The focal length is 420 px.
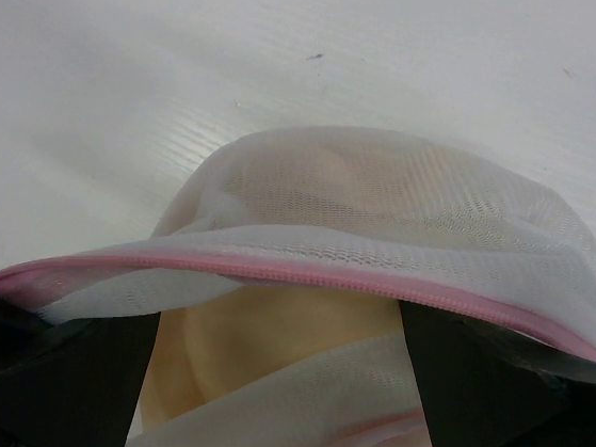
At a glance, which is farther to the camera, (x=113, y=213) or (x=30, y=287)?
(x=113, y=213)

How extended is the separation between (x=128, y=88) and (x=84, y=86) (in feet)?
0.096

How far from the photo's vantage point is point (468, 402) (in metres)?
0.093

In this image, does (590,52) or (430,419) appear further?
(590,52)

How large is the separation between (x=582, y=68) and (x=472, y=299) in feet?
0.488

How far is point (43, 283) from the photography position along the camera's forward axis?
9.6cm

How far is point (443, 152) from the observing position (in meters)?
0.202

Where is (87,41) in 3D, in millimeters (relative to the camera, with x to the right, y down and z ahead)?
(-123, -107, 248)

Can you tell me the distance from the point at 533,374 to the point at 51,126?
0.888 feet

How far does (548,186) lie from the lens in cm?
19.1

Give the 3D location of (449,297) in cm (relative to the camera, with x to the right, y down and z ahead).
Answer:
(3.9, 1.9, 10.8)

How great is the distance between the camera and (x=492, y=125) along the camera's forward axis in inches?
7.79

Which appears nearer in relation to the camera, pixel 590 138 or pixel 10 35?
pixel 590 138

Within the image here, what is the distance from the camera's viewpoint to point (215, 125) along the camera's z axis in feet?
0.743

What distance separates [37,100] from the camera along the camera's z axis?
25.2 cm

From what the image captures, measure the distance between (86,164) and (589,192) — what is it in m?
0.257

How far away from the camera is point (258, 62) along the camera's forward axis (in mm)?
224
